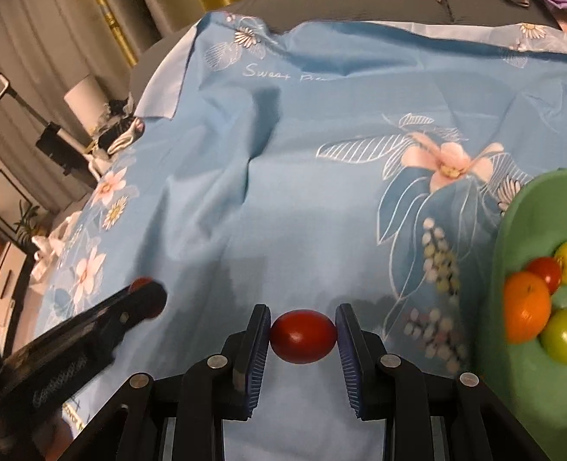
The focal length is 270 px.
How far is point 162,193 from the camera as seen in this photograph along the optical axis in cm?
30.0

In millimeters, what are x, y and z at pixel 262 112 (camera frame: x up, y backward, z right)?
(161, -337, -30)

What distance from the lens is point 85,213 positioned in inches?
16.84

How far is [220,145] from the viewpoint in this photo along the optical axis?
0.361 meters

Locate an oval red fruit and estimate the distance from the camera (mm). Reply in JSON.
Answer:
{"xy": [303, 336], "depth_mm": 110}

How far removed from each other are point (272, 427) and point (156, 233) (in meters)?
0.228

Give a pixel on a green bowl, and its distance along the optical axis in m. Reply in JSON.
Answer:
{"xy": [521, 215], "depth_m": 0.107}

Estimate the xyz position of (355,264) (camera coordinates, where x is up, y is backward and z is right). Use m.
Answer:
(-0.026, -0.198, 0.055)

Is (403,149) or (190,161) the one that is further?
(190,161)

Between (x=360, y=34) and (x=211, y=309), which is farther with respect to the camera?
(x=360, y=34)

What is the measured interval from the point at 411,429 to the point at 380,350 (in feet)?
0.121

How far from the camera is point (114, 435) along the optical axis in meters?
0.046

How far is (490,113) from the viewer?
0.795ft

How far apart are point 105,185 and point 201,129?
23.1 cm

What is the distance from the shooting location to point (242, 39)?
42.3 cm

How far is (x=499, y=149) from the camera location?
171mm

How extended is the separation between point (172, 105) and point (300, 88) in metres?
0.318

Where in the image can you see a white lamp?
(85, 103)

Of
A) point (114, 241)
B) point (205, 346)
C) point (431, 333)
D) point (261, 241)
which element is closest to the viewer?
point (431, 333)

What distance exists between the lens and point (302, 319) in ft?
0.378
